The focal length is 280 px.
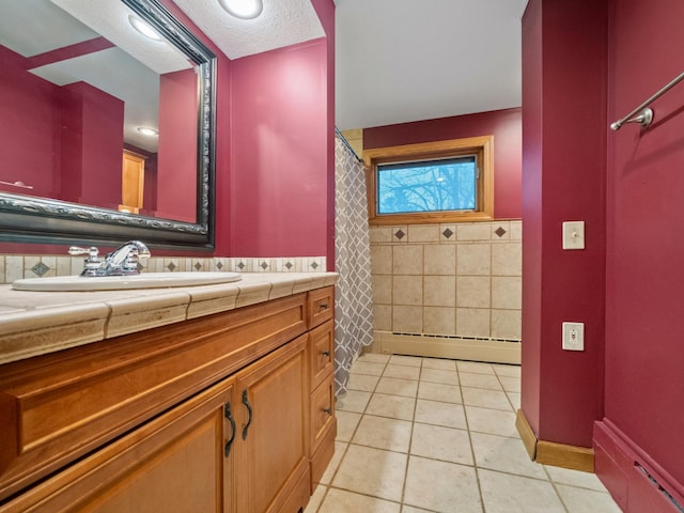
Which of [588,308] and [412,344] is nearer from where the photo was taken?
[588,308]

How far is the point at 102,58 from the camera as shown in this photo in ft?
3.26

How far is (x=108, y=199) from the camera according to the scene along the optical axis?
98cm

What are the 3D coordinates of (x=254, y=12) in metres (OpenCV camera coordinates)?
(-0.38, -1.07, 1.25)

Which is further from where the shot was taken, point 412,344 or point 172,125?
point 412,344

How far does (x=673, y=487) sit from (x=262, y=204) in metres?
1.79

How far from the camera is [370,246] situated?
2738mm

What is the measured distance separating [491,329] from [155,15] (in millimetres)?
2852

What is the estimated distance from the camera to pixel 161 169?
1.20 meters

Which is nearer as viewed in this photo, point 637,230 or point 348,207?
point 637,230

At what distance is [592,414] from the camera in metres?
1.20

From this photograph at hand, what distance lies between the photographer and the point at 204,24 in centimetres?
131

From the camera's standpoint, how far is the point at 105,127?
98 cm

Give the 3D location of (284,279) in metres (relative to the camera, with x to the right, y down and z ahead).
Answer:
(-0.17, 0.07, 0.86)

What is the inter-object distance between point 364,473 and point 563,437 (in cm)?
87

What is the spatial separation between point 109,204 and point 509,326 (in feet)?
8.91

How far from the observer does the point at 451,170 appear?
2.66 m

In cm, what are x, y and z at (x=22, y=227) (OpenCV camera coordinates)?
(-86, -8, 77)

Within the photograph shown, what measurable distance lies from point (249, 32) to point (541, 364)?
2.02 meters

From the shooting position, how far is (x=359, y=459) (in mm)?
1272

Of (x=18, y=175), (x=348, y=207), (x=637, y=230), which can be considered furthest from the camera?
(x=348, y=207)

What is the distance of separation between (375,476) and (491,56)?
8.02 feet

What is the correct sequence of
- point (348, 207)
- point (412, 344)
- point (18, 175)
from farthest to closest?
point (412, 344) → point (348, 207) → point (18, 175)
